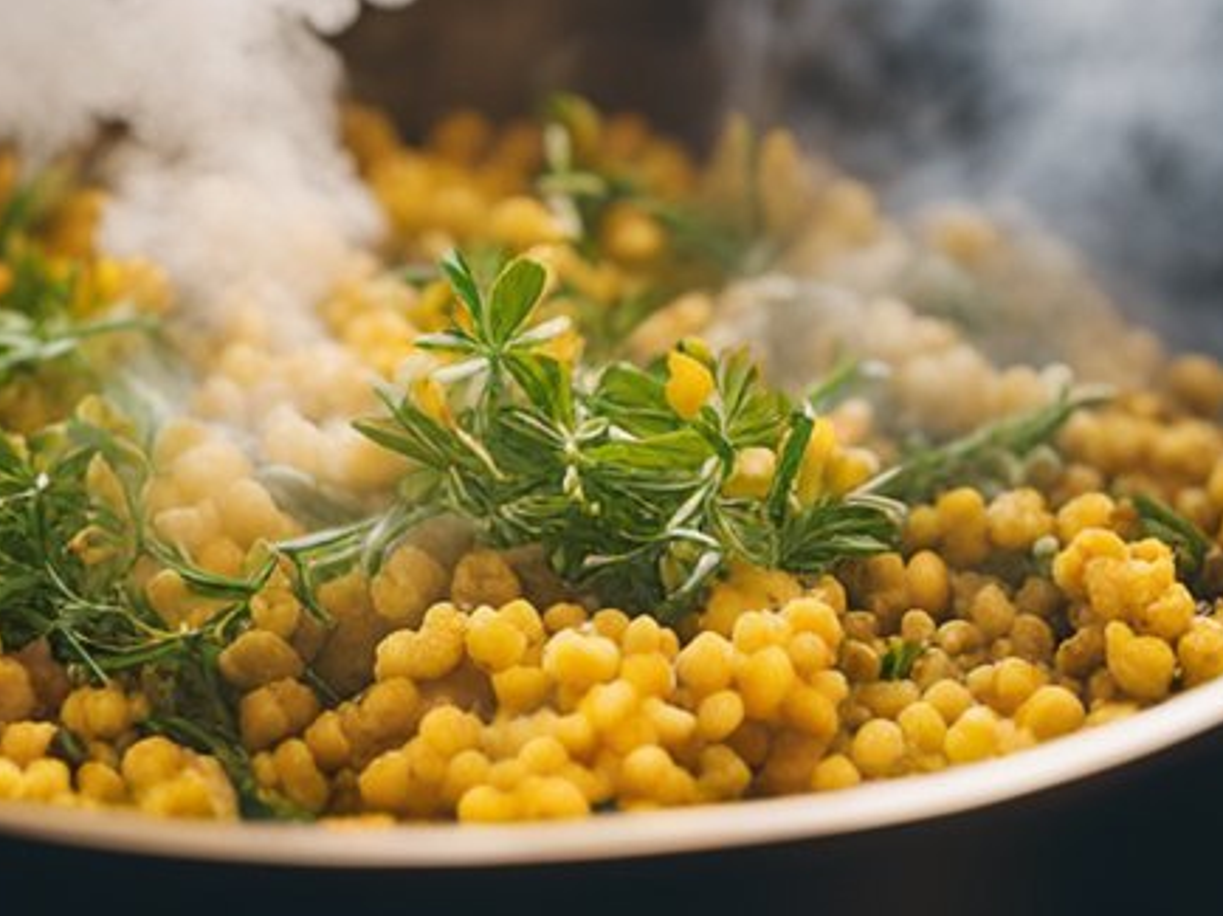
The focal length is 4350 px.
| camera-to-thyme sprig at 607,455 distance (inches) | 19 |
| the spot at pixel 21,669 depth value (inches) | 19 |
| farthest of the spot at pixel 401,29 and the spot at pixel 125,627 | spot at pixel 401,29 |
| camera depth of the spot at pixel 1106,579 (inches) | 19 |
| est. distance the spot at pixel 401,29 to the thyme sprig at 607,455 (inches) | 6 |
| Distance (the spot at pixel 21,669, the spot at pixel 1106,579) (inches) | 5 |
